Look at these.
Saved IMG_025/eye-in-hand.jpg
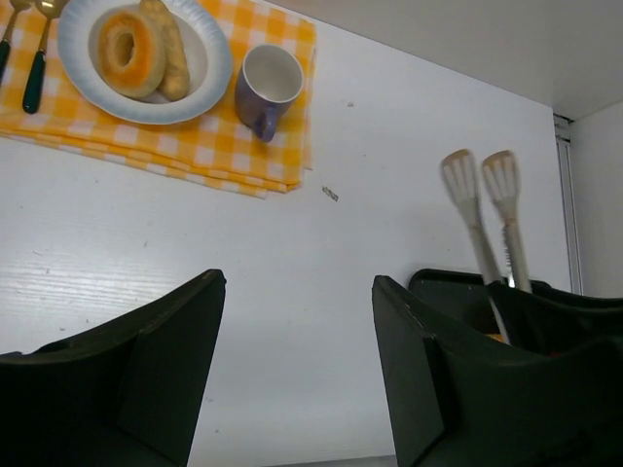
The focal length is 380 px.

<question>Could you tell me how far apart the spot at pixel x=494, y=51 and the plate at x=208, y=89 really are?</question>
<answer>21.2 in.</answer>
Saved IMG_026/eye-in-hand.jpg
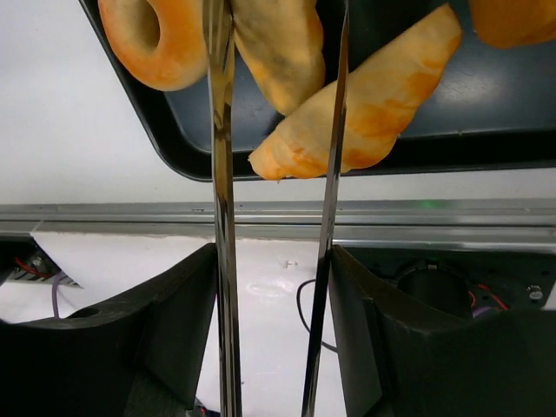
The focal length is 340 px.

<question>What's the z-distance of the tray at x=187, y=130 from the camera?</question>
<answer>11.5 in.</answer>
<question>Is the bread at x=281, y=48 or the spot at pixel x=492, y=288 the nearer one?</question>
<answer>The bread at x=281, y=48.</answer>
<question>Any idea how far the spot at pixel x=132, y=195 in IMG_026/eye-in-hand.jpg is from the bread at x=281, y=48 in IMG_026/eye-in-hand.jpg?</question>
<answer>10.2 in.</answer>
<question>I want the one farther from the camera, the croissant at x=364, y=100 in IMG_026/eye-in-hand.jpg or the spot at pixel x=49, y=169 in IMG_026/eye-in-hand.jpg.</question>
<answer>The spot at pixel x=49, y=169 in IMG_026/eye-in-hand.jpg.</answer>
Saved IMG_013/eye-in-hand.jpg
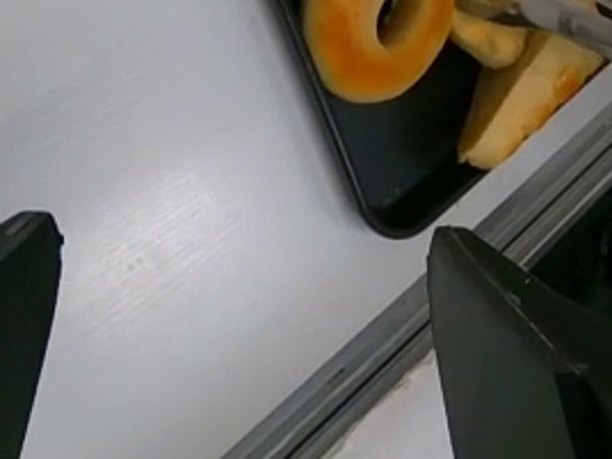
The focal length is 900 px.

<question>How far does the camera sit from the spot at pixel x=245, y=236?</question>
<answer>18.9 in.</answer>
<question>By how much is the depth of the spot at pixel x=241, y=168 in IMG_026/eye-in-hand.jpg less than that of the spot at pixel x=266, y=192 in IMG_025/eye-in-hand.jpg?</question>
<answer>10.5 in.</answer>
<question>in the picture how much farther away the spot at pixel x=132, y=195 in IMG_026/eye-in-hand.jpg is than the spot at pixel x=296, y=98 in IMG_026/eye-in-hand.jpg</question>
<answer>6.6 in.</answer>
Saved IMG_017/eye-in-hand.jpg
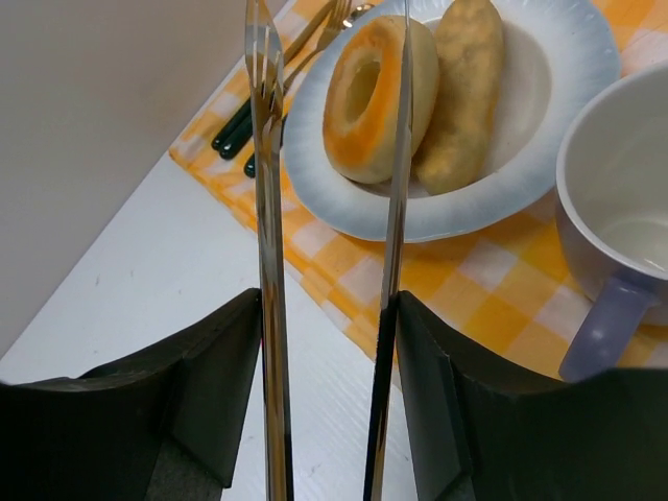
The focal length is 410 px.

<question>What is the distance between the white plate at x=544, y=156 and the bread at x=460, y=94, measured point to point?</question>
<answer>2.5 in.</answer>
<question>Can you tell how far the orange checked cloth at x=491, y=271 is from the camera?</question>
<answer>9.2 in.</answer>
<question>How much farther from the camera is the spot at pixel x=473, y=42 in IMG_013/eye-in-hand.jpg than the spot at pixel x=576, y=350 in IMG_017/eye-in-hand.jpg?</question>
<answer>15.4 in.</answer>
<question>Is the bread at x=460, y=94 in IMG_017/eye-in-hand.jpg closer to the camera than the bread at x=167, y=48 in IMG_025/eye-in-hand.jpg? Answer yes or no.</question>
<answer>Yes.</answer>
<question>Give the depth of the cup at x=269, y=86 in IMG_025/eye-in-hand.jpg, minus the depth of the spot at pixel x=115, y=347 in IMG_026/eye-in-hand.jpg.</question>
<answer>18.3 in.</answer>
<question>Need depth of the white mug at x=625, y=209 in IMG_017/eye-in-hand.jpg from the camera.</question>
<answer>7.9 in.</answer>
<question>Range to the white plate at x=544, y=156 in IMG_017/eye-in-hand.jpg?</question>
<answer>8.4 in.</answer>
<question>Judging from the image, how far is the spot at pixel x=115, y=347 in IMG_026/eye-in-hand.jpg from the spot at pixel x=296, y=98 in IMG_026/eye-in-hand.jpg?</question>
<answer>6.9 in.</answer>
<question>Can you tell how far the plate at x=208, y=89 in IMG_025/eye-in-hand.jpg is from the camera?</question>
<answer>20.3 in.</answer>
